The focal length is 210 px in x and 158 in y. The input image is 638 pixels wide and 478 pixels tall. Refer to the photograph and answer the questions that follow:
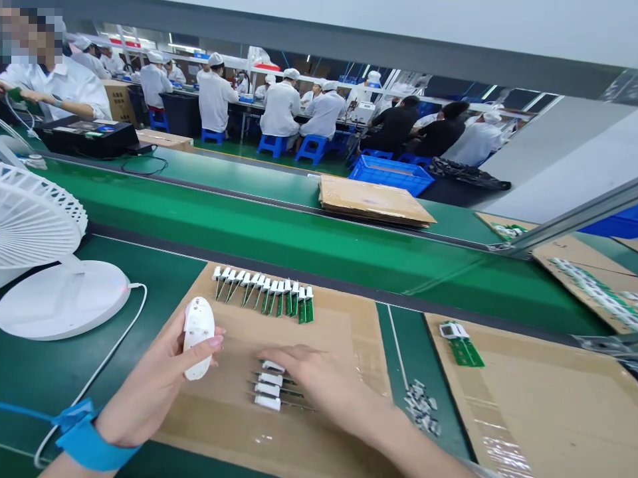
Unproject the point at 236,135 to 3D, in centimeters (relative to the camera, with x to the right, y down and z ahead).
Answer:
(-157.3, -269.3, 373.6)

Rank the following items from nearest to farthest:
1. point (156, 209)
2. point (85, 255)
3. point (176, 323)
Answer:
point (176, 323) → point (85, 255) → point (156, 209)

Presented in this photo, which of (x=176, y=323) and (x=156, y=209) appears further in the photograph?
(x=156, y=209)

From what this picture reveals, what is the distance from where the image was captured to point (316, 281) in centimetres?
45.7

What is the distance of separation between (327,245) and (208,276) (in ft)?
1.110

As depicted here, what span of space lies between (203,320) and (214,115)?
3998mm

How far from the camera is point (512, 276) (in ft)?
2.635

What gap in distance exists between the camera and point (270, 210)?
0.669 meters

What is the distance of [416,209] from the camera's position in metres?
0.824

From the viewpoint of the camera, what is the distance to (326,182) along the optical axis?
828mm

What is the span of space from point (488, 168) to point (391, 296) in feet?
8.447

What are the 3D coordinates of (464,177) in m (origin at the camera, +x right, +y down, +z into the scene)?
(1.049, -0.619, 1.909)

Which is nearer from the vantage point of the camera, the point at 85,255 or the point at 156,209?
the point at 85,255

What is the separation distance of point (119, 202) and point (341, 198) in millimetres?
674

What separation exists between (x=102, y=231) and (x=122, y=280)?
19.9 centimetres

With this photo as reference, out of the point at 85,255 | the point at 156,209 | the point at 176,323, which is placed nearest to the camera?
the point at 176,323

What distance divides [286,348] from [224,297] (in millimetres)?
158

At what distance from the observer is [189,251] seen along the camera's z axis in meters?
0.413

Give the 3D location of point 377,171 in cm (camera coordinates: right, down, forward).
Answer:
(44.4, -72.5, 185.9)

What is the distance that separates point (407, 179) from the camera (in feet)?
6.286

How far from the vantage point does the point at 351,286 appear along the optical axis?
19.35 inches

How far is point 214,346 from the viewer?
20.4cm
